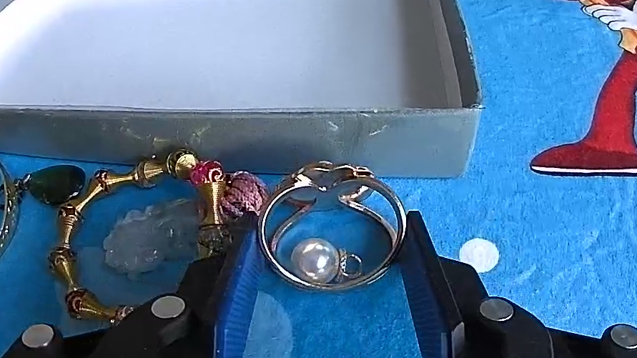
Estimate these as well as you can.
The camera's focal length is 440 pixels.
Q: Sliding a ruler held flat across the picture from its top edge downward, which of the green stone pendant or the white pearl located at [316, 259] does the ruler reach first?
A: The green stone pendant
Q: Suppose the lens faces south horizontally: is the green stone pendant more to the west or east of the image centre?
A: East
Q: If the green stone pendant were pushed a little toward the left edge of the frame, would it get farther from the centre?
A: Yes
